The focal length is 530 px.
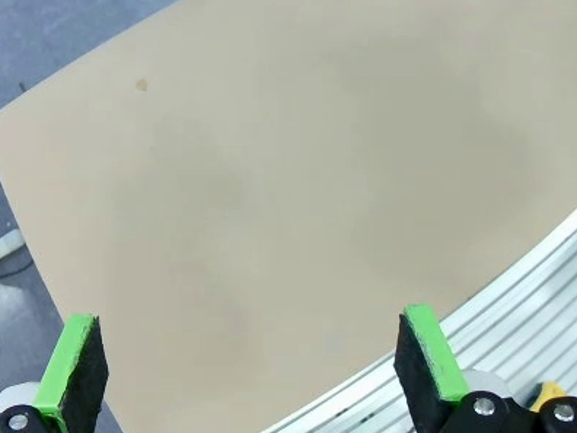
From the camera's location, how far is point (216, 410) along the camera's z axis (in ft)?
2.091

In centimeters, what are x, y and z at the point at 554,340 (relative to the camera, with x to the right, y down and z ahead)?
(43.9, 20.8, 78.3)

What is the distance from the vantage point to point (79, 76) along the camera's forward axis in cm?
73.9

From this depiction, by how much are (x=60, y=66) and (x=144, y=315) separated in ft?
4.557

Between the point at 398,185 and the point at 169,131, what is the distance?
1.058 feet

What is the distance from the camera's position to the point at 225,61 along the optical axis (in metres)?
0.739

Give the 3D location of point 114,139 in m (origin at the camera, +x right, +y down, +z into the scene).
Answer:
(-0.246, -0.108, 0.716)

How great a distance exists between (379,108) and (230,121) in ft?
0.683

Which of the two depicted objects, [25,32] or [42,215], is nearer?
[42,215]

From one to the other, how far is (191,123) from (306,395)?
1.302 feet

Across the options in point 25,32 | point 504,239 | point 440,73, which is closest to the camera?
point 504,239

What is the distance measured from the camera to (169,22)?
2.480ft

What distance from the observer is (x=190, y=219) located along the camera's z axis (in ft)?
2.267

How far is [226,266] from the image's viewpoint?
678 millimetres

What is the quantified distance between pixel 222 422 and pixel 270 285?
0.614ft

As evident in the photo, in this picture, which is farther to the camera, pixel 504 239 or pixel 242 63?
pixel 242 63

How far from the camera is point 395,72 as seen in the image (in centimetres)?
73.3

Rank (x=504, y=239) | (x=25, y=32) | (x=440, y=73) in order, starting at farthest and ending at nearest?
(x=25, y=32)
(x=440, y=73)
(x=504, y=239)

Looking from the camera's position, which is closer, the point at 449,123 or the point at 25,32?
the point at 449,123

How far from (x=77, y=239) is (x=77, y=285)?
2.46 inches

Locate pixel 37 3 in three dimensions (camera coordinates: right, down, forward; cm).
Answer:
(-97.2, -82.0, 177.5)

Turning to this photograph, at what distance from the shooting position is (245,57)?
29.14 inches

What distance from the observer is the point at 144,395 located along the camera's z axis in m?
0.642
